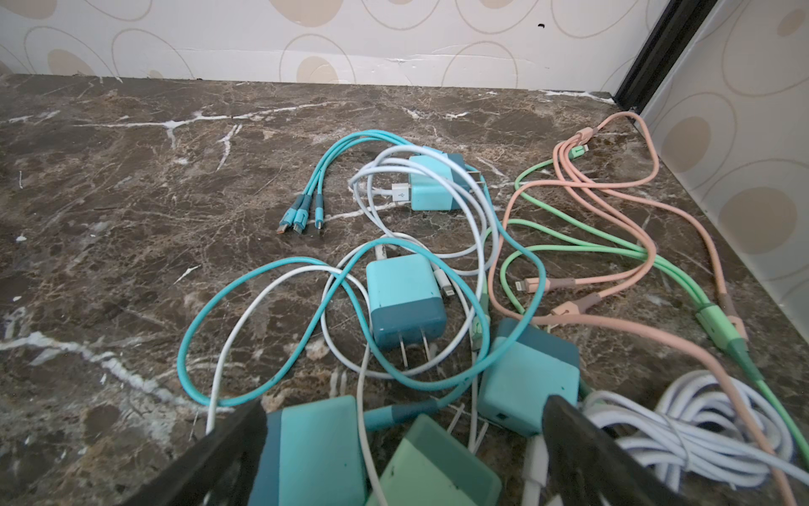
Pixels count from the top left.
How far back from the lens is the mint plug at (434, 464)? Approx. 4.6 inches.
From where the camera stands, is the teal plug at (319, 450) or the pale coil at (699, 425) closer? The teal plug.
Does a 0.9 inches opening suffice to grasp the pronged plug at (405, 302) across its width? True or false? False.
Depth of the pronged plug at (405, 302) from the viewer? Approx. 6.2 inches.
